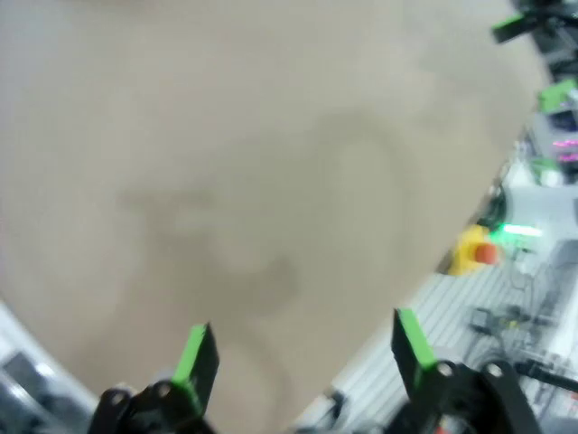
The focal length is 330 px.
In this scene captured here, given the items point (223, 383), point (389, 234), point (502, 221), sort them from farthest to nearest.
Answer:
point (502, 221)
point (389, 234)
point (223, 383)

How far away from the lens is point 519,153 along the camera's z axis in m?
0.618

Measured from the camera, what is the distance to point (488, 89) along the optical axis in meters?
0.411

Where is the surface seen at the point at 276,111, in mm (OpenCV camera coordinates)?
(-12, -103, 294)

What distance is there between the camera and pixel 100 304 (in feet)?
0.786

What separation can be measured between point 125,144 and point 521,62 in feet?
2.172

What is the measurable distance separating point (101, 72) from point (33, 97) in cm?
6.9

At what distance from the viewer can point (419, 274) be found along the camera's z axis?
1.184ft

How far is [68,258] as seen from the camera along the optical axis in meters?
0.230

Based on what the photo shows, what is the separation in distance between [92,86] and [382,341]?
0.534 metres

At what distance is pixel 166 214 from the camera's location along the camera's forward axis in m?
0.261

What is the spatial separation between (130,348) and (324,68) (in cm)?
32.6

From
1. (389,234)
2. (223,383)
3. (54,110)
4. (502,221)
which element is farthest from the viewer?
(502,221)

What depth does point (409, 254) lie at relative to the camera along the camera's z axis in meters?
0.354

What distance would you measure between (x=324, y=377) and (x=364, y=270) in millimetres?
121

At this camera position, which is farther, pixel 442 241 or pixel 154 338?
pixel 442 241

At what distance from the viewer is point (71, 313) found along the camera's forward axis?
9.03 inches

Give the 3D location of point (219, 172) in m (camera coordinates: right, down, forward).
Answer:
(-0.061, -0.043, 0.277)

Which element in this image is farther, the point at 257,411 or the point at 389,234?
the point at 389,234

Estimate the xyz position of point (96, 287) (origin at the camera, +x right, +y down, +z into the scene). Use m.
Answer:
(-0.162, 0.054, 0.239)

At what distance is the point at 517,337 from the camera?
0.663 meters

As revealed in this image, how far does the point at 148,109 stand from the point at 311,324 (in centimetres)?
25.0

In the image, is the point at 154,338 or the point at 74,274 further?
the point at 154,338
